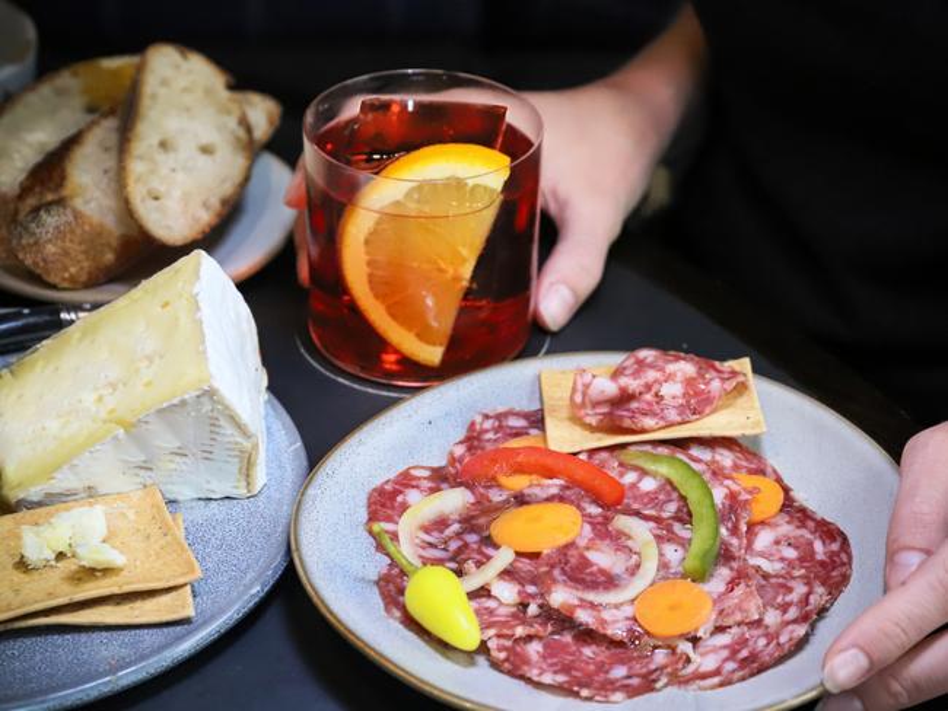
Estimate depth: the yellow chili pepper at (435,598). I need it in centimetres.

approx. 61.0 centimetres

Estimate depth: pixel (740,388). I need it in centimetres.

approx. 69.8 centimetres

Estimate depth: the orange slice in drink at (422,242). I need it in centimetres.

approx. 71.3 centimetres

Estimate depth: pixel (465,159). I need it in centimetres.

approx. 71.7 centimetres

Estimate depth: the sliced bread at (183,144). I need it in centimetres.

approx. 81.9 centimetres

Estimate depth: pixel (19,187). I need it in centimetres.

approx. 80.6 centimetres

